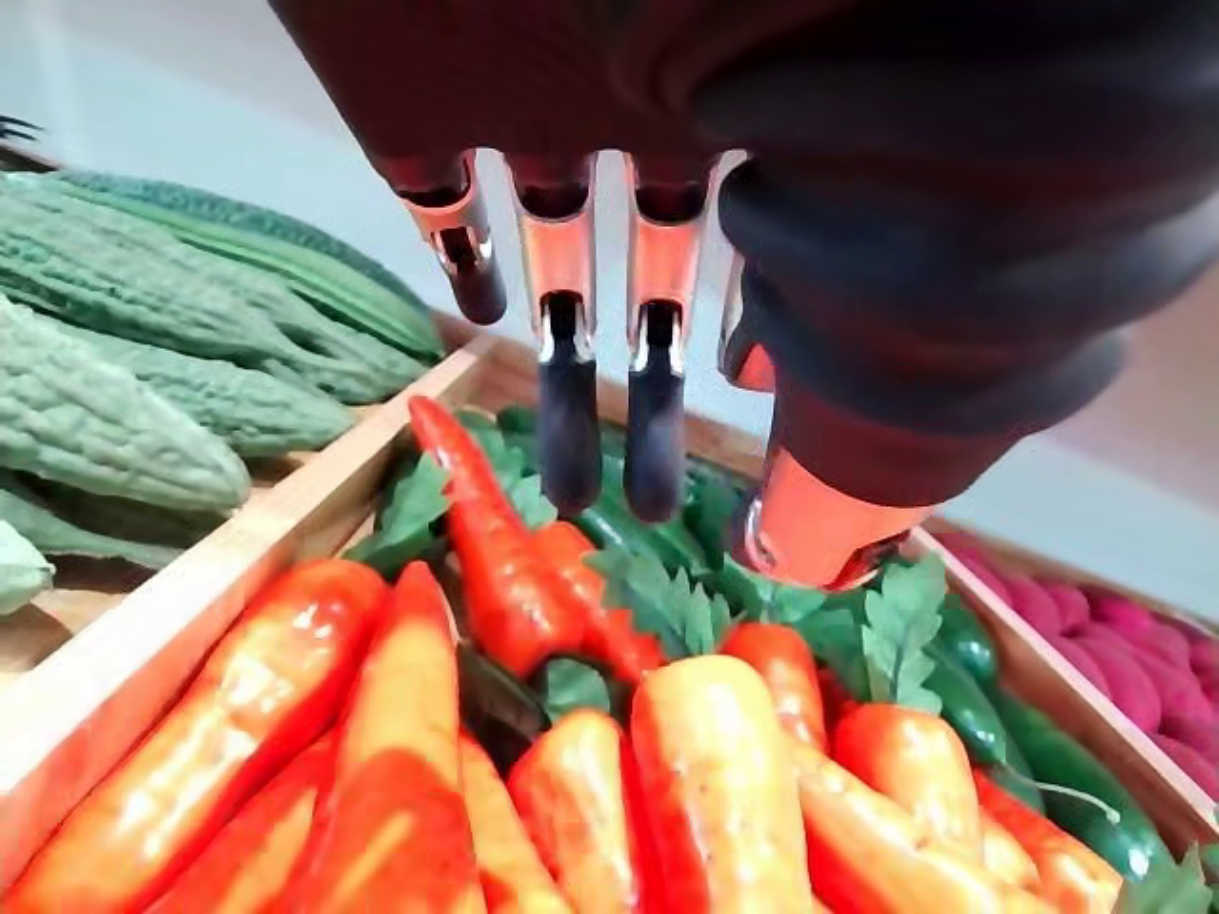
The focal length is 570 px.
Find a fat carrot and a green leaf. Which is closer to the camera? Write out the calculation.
Fat carrot: pixel (717, 781), depth ≈ 14.4 cm
Green leaf: pixel (404, 537), depth ≈ 22.2 cm
Depths: 14.4 < 22.2
Closer: fat carrot
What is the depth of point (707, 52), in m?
0.053
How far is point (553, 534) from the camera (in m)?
0.276
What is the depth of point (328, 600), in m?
0.183
